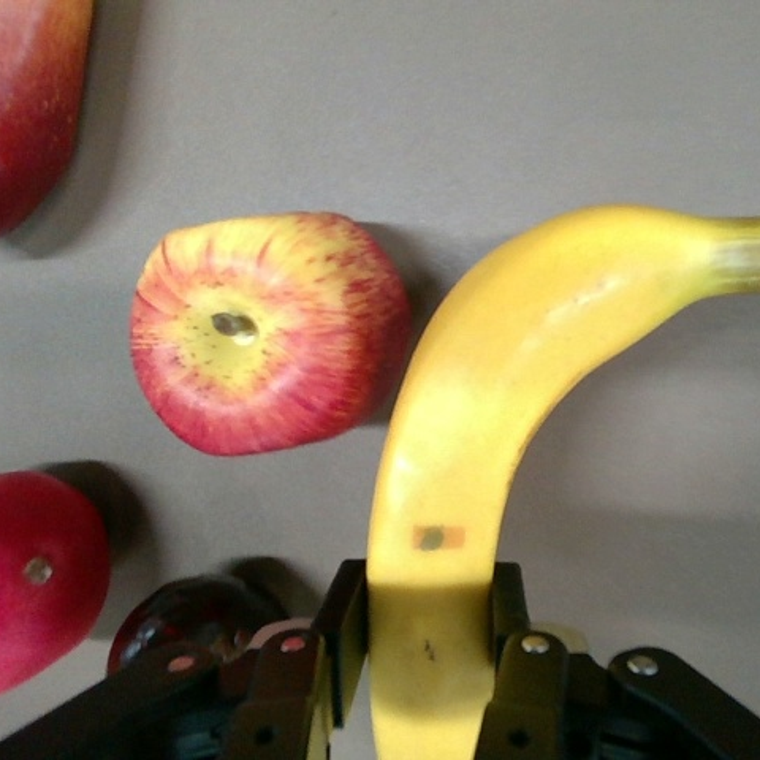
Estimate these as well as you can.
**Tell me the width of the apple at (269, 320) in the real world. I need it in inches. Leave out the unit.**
2.9

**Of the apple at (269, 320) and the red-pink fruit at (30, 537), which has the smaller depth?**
apple

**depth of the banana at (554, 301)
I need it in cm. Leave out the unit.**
13.5

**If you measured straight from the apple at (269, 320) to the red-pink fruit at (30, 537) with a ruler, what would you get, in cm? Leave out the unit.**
12.3

